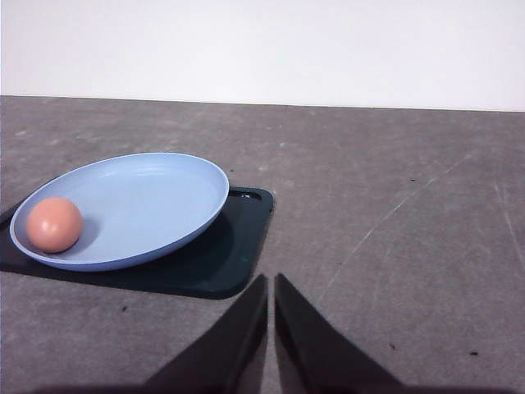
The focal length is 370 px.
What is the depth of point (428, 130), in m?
0.596
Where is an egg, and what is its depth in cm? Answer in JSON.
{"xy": [54, 224], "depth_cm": 31.2}
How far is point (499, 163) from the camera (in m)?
0.490
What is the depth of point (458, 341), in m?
0.254
